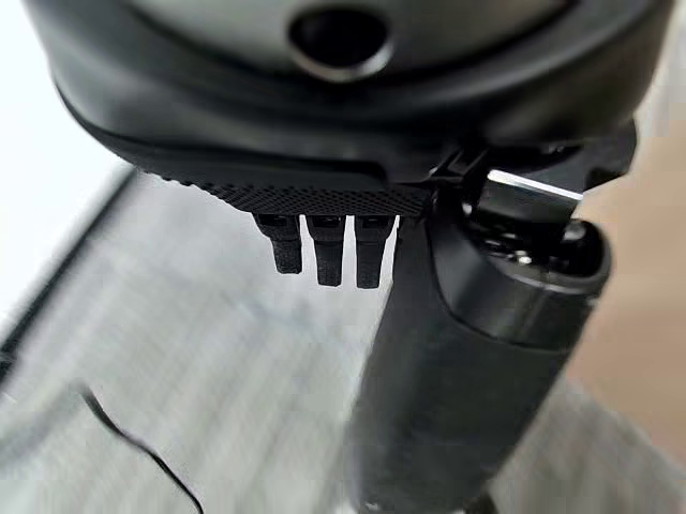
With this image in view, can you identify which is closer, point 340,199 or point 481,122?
point 481,122

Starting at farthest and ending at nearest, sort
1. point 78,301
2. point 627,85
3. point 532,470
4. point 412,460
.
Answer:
point 78,301 > point 532,470 > point 412,460 > point 627,85

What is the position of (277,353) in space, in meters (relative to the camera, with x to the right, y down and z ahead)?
(-0.147, 0.153, 0.589)

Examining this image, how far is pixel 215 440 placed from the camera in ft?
1.81

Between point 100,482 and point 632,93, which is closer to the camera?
point 632,93

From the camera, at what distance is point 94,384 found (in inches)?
23.79

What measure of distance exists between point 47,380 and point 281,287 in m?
0.48

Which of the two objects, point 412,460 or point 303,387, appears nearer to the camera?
point 412,460

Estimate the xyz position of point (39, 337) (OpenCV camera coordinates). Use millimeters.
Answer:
(-639, 137, 645)

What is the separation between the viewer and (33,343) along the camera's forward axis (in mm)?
642

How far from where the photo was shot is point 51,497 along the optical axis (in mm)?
541

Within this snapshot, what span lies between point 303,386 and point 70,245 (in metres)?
0.57

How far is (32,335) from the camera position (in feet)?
2.11

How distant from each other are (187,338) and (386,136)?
2.202 ft

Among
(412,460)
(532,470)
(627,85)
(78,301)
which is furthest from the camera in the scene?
(78,301)

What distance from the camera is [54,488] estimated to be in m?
0.55

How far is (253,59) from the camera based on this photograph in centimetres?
4.4

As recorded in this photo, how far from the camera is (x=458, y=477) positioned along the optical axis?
7.2 centimetres

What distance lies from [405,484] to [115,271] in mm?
800

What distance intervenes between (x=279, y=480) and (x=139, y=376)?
0.32 meters

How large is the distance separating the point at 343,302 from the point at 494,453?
0.55 metres

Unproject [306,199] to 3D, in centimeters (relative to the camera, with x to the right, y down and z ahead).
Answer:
(-1.3, -1.7, 7.8)

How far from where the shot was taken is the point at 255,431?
1.798 feet
